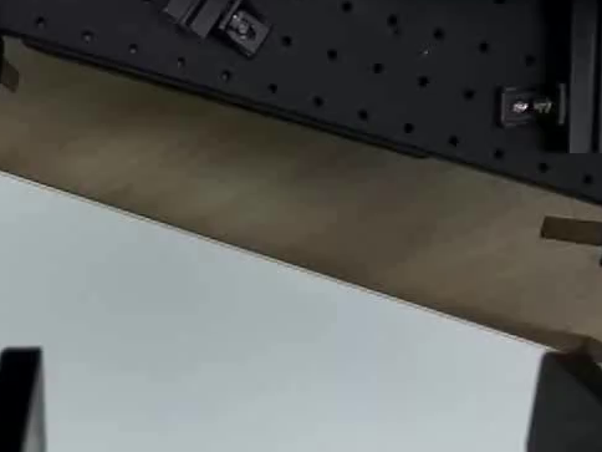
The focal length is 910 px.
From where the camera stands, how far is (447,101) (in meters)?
0.605

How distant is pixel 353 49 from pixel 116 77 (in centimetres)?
85.7

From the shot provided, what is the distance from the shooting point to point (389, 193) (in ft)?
4.900

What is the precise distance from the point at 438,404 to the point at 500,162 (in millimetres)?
174

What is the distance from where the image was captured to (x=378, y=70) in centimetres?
59.8

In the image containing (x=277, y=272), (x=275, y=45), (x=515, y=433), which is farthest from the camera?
(x=515, y=433)

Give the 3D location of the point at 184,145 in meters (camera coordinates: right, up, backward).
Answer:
(-0.181, 0.126, -1.416)

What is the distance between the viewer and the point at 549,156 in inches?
24.39

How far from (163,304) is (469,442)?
23.8 centimetres

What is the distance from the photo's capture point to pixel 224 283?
2.048 ft

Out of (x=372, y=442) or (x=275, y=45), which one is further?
(x=372, y=442)

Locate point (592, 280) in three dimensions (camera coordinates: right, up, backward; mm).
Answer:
(455, -91, -1576)

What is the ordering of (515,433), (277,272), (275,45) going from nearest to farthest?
1. (275,45)
2. (277,272)
3. (515,433)

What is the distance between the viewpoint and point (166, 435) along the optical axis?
630 millimetres

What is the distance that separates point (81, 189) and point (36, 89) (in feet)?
0.551

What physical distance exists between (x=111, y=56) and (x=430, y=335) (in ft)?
0.949

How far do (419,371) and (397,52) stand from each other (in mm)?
219

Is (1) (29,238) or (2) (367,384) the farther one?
(2) (367,384)

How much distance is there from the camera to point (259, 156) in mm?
1443

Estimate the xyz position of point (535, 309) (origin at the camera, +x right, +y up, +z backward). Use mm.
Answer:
(367, -137, -1563)

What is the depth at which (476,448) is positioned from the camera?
67.3 centimetres

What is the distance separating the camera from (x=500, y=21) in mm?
607

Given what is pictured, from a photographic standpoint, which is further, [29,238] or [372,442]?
[372,442]
